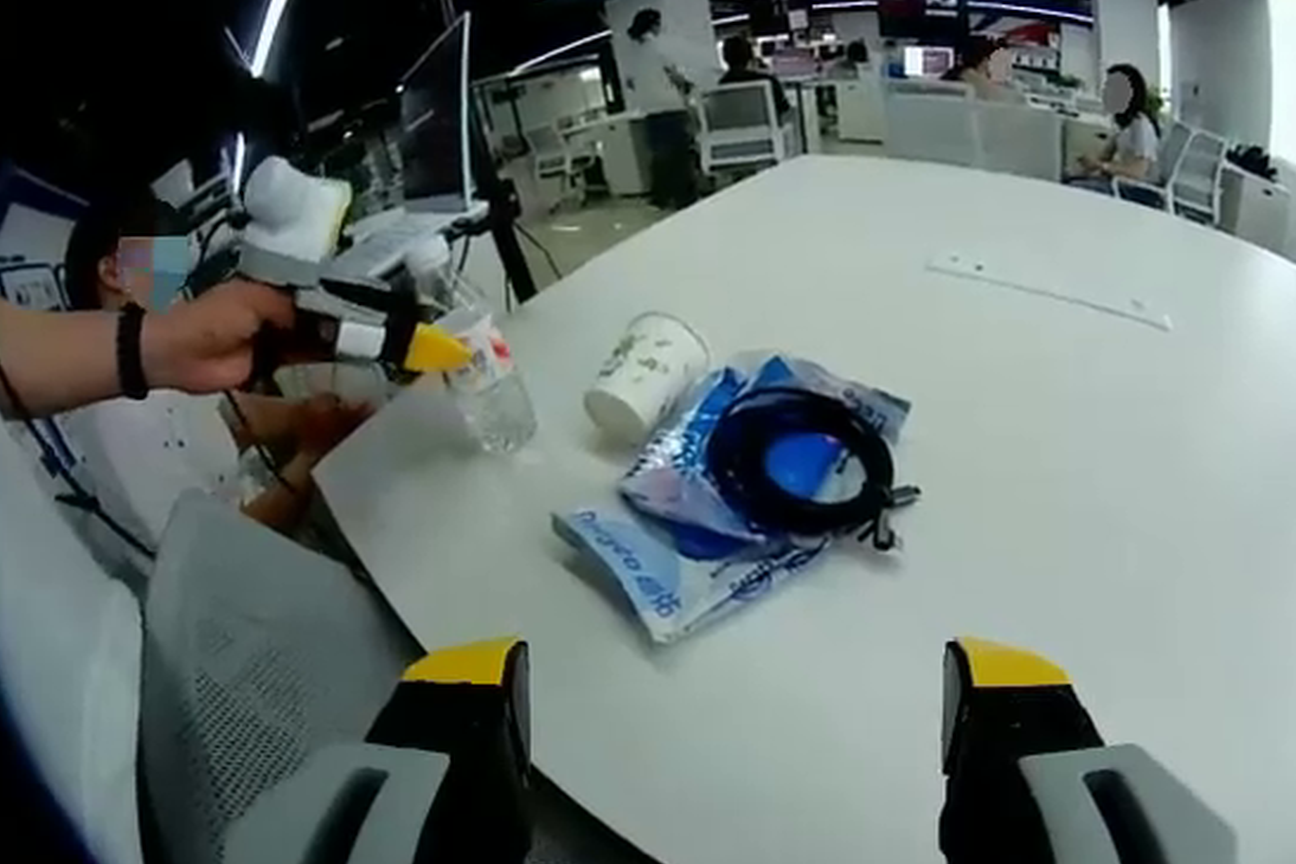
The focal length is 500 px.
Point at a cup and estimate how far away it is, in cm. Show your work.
Location: (659, 356)
Endpoints: (598, 424), (687, 325)
Size in the image = sqrt((687 - 598)^2 + (424 - 325)^2) = 133 px
Physical size ≈ 9.6 cm
Depth = focal length * physical size / size in the image = 500 * 9.6 / 133 = 36.1 cm
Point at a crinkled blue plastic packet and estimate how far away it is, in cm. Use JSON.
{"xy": [676, 550], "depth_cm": 27.6}
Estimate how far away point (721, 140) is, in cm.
266.3
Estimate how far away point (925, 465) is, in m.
0.30
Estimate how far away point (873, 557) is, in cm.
25.6
